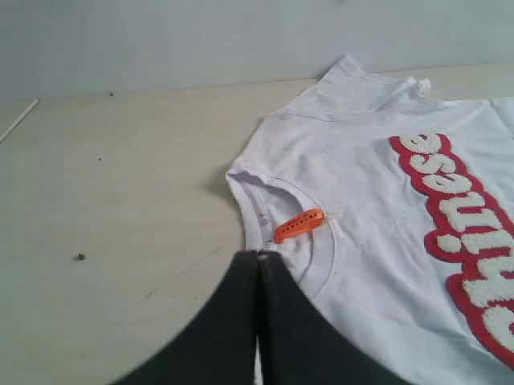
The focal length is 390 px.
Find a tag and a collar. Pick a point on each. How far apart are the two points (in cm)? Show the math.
Tag: pixel (299, 225), depth ~ 35.8 cm
Collar: pixel (323, 250), depth ~ 34.8 cm
Offset in the image plane ~ 2.9 cm
Depth offset = 35.8 - 34.8 = 1.0 cm
Distance = sqrt(offset in the image plane**2 + depth offset**2) = sqrt(2.9**2 + 1.0**2) = 3.1 cm
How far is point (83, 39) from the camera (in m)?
0.601
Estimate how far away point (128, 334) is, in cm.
30.2
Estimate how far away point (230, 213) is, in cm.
40.2
